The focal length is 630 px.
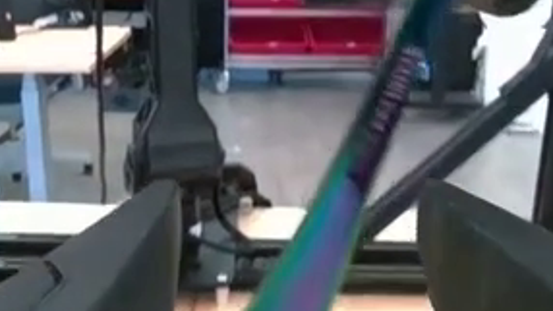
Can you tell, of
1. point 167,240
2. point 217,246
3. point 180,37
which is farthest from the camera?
point 217,246

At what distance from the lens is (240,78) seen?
15.326 ft

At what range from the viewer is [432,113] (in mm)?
4058

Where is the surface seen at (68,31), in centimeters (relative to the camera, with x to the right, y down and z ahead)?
(-83.5, -49.7, 244.0)

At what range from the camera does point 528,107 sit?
1.852 ft

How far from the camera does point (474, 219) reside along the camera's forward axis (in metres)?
0.090

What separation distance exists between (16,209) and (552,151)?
585mm

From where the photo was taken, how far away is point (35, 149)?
2299 mm

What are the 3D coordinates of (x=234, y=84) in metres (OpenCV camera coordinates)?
(-0.315, -0.539, 4.651)

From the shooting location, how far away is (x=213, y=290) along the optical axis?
1.981ft

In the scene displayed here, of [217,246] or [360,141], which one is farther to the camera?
[217,246]

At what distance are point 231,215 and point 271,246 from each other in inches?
3.73

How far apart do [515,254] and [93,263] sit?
0.051 metres

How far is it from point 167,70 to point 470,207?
0.467 m

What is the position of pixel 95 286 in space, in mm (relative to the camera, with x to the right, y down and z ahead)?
(-20, 14, 68)

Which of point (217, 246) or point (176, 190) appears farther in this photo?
point (217, 246)

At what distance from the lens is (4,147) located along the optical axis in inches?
121.05

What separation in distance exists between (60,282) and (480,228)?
0.179 feet

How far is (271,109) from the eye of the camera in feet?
13.727

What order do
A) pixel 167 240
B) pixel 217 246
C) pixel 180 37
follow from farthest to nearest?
pixel 217 246 → pixel 180 37 → pixel 167 240

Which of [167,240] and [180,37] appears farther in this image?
[180,37]

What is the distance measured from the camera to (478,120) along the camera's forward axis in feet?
1.880

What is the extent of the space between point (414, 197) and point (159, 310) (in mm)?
517
